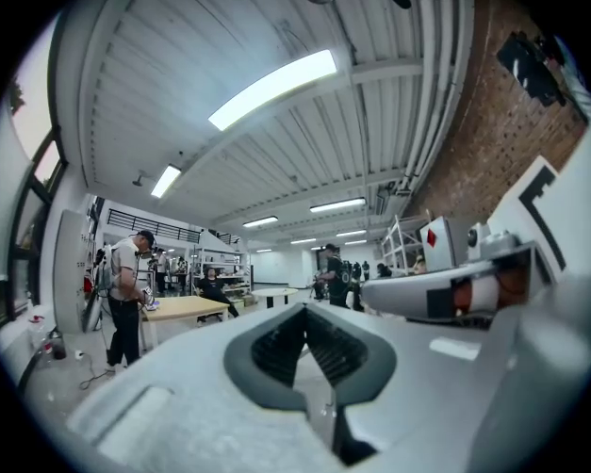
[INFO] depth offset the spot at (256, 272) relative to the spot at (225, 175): 319 centimetres.
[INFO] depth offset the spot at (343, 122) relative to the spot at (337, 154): -53 centimetres.
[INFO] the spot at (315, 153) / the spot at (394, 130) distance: 113 centimetres.
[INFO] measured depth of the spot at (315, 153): 186 centimetres.
